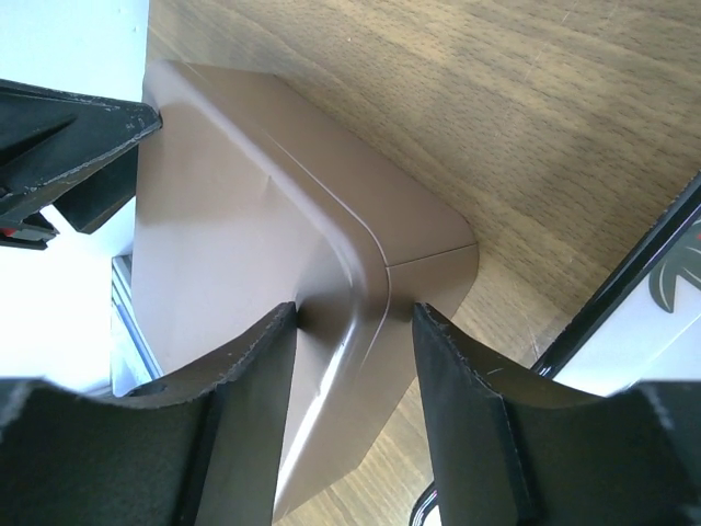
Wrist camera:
Question: Guess how far the point at (107,366) is from the lens.
a. 35.2 cm
b. 64.9 cm
Answer: b.

Question: The point at (253,77): less than 30 cm from camera?
a. Yes
b. No
Answer: a.

Question: What's the depth of the point at (209,37) in this frame?
a. 30.4 cm
b. 20.6 cm
c. 45.0 cm
Answer: a.

Question: Please estimate how far the point at (159,230) lies from the point at (256,46).
a. 23.9 cm
b. 44.7 cm
c. 12.8 cm
Answer: c.

Question: How far does the camera sit from the point at (515,179)?
a. 15.3 cm
b. 37.2 cm
c. 57.9 cm
d. 23.8 cm
Answer: a.

